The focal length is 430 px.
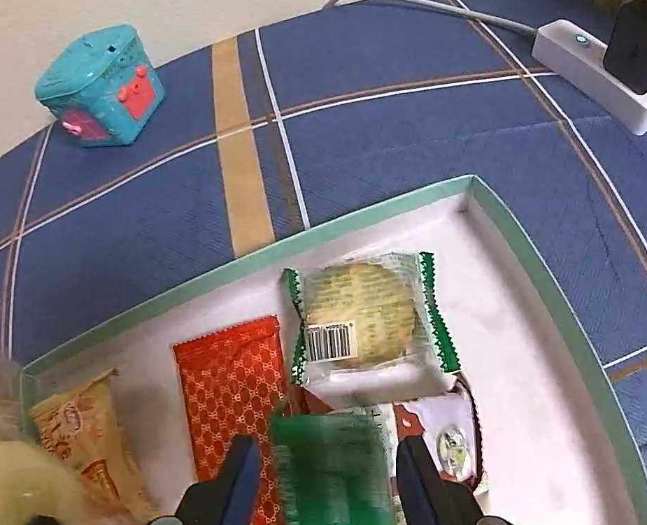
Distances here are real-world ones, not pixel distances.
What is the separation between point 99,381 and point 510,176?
10.37 inches

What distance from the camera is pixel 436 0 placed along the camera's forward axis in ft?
1.181

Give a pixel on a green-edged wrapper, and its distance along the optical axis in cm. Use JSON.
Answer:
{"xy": [365, 324], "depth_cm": 19.2}

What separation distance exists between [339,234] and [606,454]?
0.566 ft

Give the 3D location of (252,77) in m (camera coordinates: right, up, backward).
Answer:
(-0.057, 0.155, -0.331)

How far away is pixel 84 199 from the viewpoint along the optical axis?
0.992 ft

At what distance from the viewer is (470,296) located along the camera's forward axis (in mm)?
213

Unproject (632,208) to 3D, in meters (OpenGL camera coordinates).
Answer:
(0.197, 0.043, -0.224)

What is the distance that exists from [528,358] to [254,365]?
0.136 meters

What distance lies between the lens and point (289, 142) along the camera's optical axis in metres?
0.282

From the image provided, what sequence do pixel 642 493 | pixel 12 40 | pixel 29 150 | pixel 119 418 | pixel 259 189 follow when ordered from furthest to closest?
pixel 29 150 > pixel 12 40 > pixel 259 189 > pixel 119 418 > pixel 642 493

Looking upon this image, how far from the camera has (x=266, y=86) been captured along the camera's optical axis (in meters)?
0.319

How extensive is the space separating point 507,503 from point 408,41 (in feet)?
1.116

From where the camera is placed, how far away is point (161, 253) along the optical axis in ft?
0.847

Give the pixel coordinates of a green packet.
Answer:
[337,498]

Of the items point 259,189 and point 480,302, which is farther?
point 259,189

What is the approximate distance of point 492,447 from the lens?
0.573ft

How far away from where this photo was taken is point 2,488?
0.325 ft

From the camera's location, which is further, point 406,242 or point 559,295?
point 406,242
